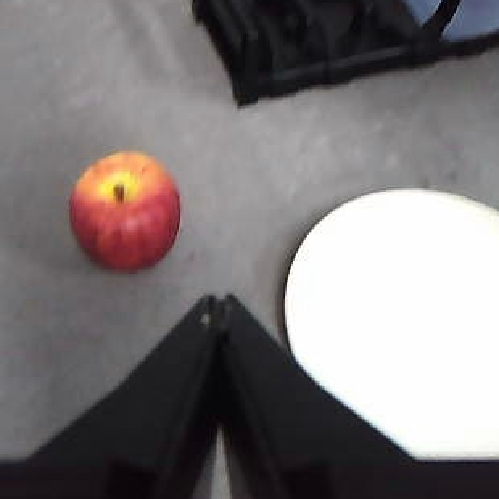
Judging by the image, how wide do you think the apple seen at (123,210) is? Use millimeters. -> roughly 69 mm
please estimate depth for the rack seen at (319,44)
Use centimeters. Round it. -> roughly 61 cm
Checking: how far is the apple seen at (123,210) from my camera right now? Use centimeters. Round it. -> roughly 45 cm
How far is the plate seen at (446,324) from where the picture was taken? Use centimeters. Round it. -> roughly 48 cm
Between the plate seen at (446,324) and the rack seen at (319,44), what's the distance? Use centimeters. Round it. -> roughly 25 cm
